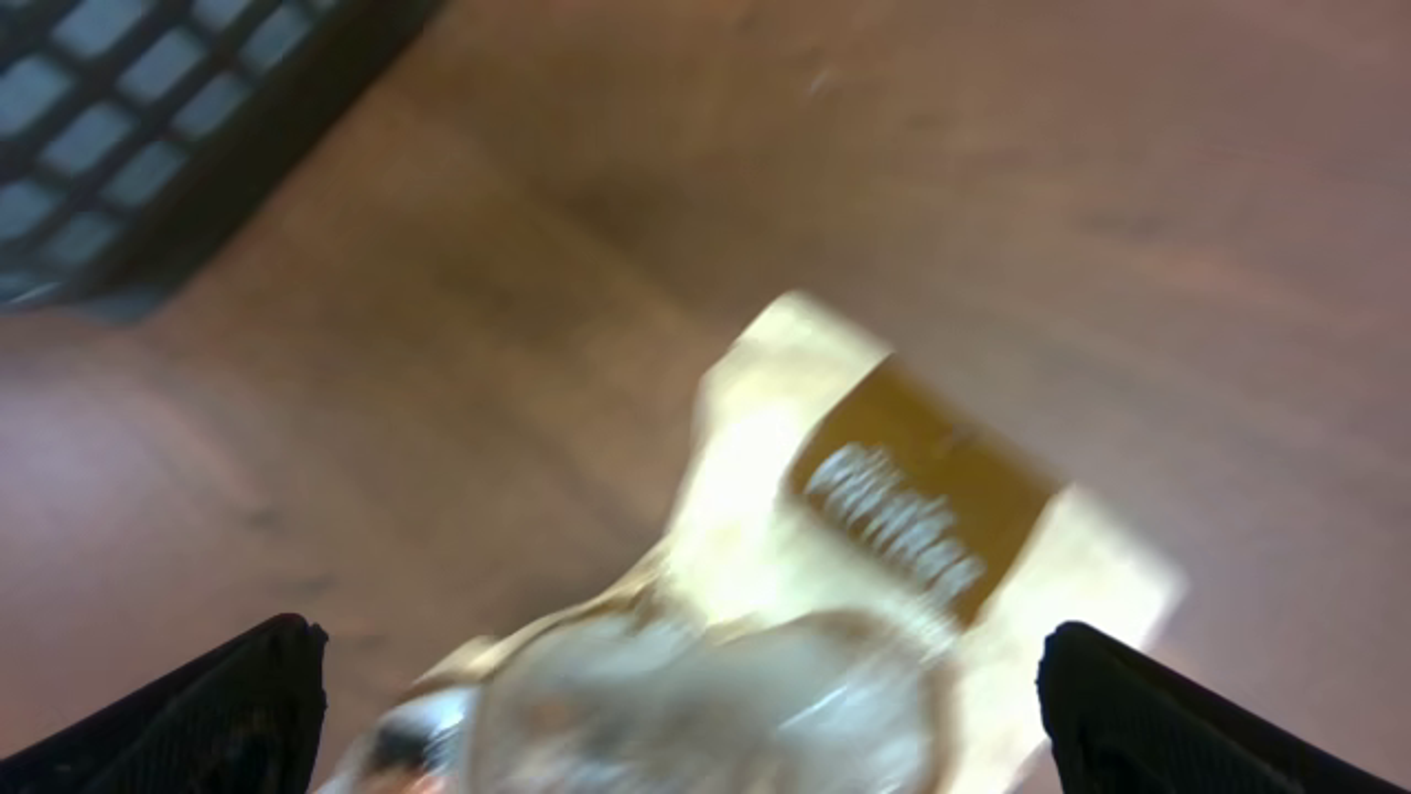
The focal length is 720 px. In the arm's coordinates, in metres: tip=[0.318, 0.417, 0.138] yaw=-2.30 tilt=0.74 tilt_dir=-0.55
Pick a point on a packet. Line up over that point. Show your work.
Packet: at (805, 653)
Going straight down, the gripper lands at: (765, 632)
Offset right in the picture: about 0.012 m
Offset up in the picture: about -0.006 m
Picture right, in the arm's axes = (cos(yaw), sin(yaw)) = (cos(-2.30), sin(-2.30)) = (-0.666, -0.746)
Picture up, in the arm's axes = (-sin(yaw), cos(yaw)) = (0.746, -0.666)
Move = offset right * picture right + offset up * picture up = 0.012 * (-0.666, -0.746) + (-0.006) * (0.746, -0.666) = (-0.012, -0.005) m
Target = tip + move = (0.318, 0.417) + (-0.012, -0.005) = (0.306, 0.412) m
Distance to move = sqrt((-0.012)^2 + (-0.005)^2) = 0.013 m
Lined up before moving (within 0.02 m)? 0.013 < 0.02, so yes
